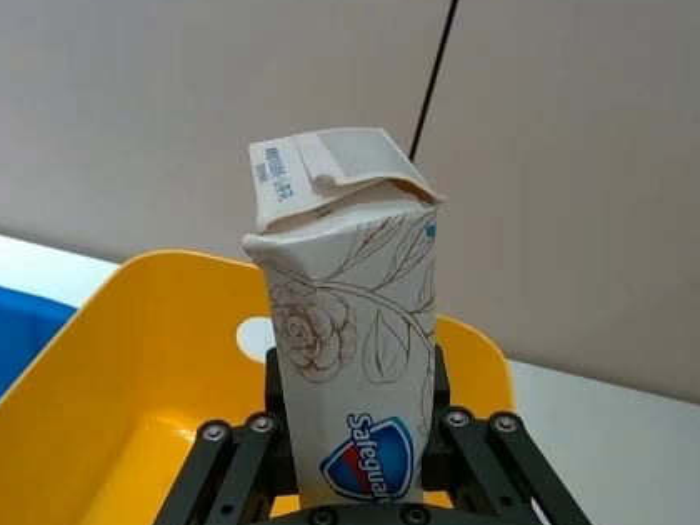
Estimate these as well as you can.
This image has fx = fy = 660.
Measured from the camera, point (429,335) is 14 cm away.
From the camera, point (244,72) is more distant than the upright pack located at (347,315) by 33 cm.
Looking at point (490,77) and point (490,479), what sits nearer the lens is point (490,479).
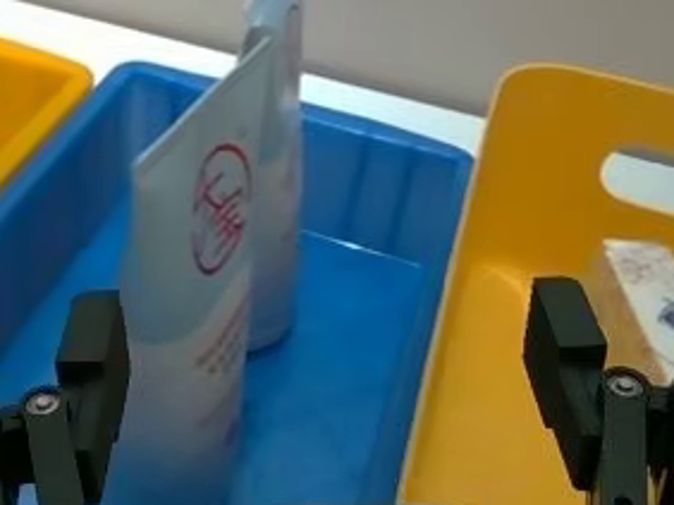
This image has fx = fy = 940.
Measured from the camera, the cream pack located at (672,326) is 38 cm away.
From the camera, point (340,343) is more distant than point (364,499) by 6 cm.
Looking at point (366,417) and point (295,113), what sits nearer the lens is point (295,113).
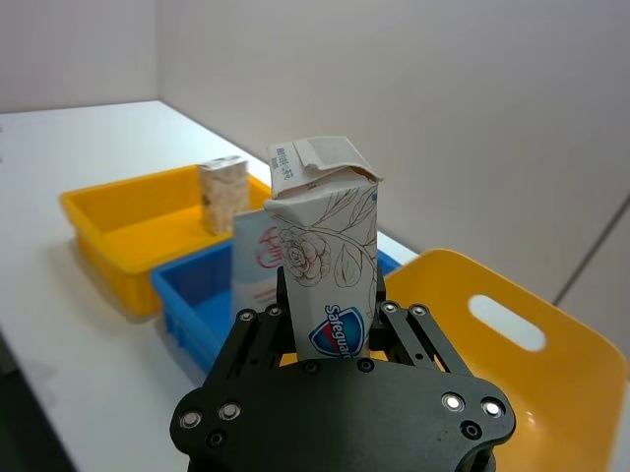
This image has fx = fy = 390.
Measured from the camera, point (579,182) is 47 cm away.
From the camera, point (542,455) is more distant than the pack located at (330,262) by 22 cm.
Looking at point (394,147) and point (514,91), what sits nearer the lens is point (514,91).
